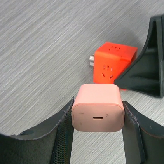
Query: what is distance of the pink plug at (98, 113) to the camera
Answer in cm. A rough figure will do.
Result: 12 centimeters
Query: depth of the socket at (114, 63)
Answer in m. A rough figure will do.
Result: 0.24 meters
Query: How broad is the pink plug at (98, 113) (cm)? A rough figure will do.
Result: 4 centimeters
